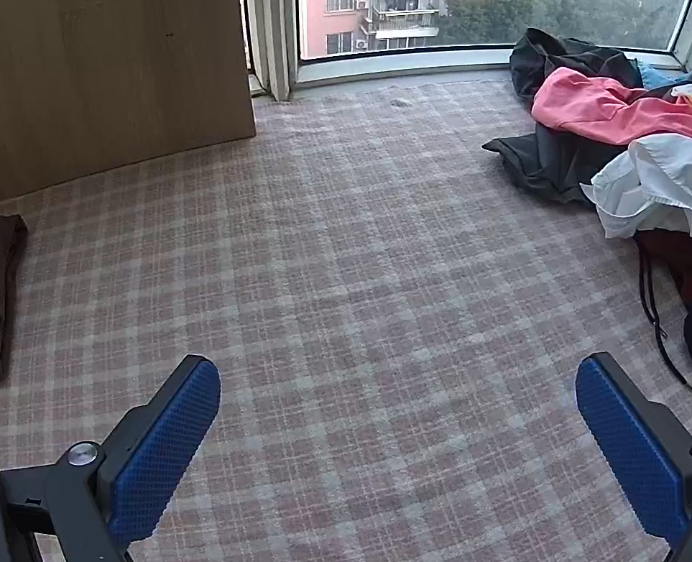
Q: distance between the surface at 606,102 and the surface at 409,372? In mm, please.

409 mm

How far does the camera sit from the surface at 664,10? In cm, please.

61 cm

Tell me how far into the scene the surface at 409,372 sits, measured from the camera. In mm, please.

341 mm

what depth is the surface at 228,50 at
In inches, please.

17 in

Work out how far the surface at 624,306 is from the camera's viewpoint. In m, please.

0.36 m

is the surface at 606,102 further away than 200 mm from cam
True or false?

true

